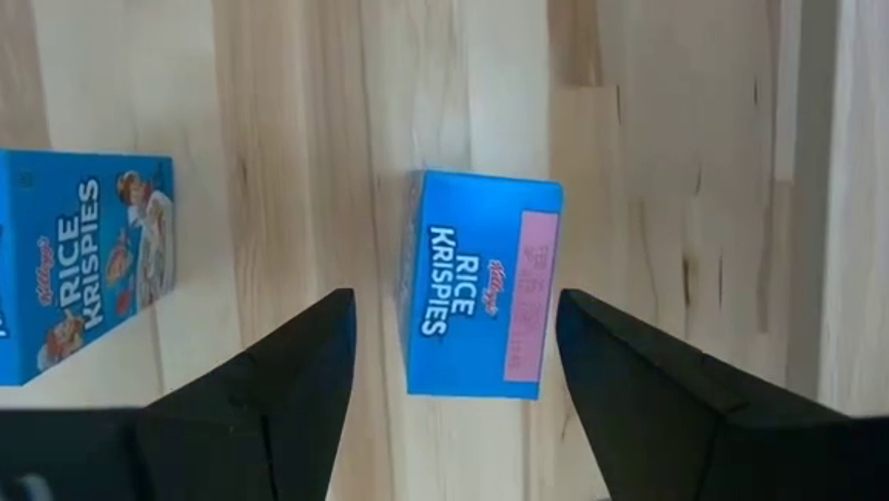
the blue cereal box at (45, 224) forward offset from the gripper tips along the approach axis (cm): 5.2
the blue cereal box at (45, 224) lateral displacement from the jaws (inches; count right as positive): -5.1
